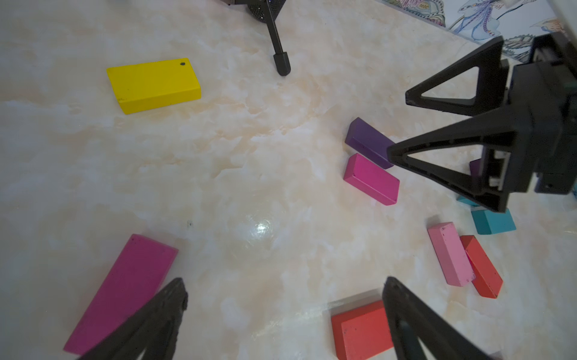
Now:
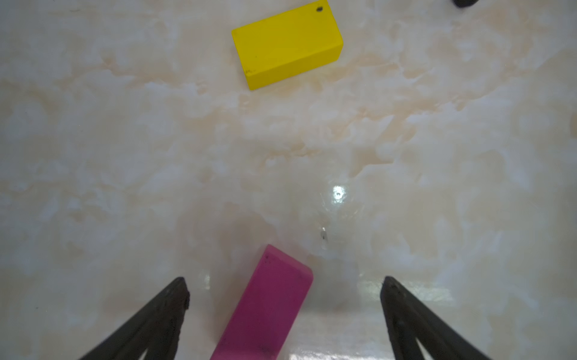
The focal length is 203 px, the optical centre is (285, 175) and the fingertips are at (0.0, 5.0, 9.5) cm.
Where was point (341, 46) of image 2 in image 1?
[199, 89]
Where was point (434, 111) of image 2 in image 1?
[269, 135]
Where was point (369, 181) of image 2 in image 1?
[226, 180]
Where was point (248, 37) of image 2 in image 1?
[122, 75]
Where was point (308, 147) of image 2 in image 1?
[177, 157]
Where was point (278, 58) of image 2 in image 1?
[148, 92]
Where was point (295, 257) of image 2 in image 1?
[163, 241]
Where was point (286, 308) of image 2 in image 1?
[149, 281]
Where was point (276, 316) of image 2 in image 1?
[140, 287]
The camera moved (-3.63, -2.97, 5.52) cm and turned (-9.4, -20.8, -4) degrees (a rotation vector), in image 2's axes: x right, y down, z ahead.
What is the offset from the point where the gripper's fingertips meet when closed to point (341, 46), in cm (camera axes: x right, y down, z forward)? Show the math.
Same point in image 1: (199, 89)
Lens distortion: small
With the camera's turn undone = (199, 89) rotated by (9.4, 20.8, 4) degrees = (281, 52)
Disparity in x = 281 - 341 = -60 px
Pixels from centre = 281 - 285 = -4 px
Depth = (focal length × move right - pixels from centre × move ahead) / disparity = (203 × (-3.63) - (-4) × 5.52) / (-60) = (-736.89 - (-22.08)) / (-60) = -714.81 / (-60) = 11.9 cm
Right of the camera ≈ 3.3 cm
Down from the camera ≈ -7.1 cm
Offset = (right, down, depth) - fingertips = (3.3, -7.1, 11.9) - (0.0, 5.0, 9.5) = (3.3, -12.1, 2.4) cm
Between the fingers? no
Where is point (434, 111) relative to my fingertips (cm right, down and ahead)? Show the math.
Same point in image 1: (269, 135)
Lens distortion: small
With the camera's turn undone = (269, 135) rotated by (9.4, 20.8, 4) degrees = (350, 98)
Disparity in x = 350 - 434 = -84 px
Pixels from centre = 350 - 285 = 65 px
Depth = (focal length × move right - pixels from centre × move ahead) / disparity = (203 × (-3.63) - 65 × 5.52) / (-84) = (-736.89 - 358.8) / (-84) = -1095.69 / (-84) = 13.0 cm
Right of the camera ≈ 9.6 cm
Down from the camera ≈ -3.9 cm
Offset = (right, down, depth) - fingertips = (9.6, -3.9, 13.0) - (0.0, 5.0, 9.5) = (9.6, -8.9, 3.5) cm
Between the fingers? no
